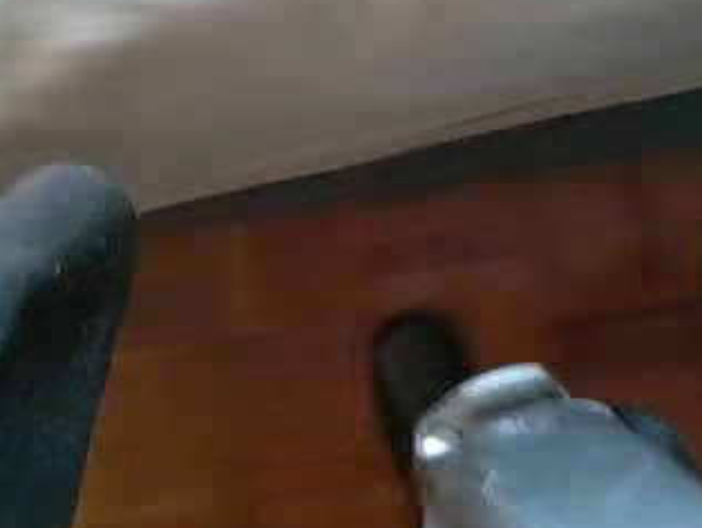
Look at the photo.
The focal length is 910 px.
Tell me whether the spot at column 271, row 491 is closer to the camera than the spot at column 419, row 81. Write 1 for yes and 0 for no. 0
Determine whether the spot at column 461, row 439 is positioned farther from the camera than the spot at column 50, row 204. Write 1 for yes and 0 for no. 1
depth check: the spot at column 68, row 52 vs the spot at column 428, row 459, which is farther spot at column 428, row 459
Give me the depth of the spot at column 423, row 314. Give it in inches. Just the number. 27.5
How far is it from the spot at column 68, row 52 over to the spot at column 461, row 439? Give it in inches. Just the number. 7.3
In the actual world, the spot at column 419, row 81 is how far from the spot at column 428, row 459? Give it in inches. Just the number. 5.7
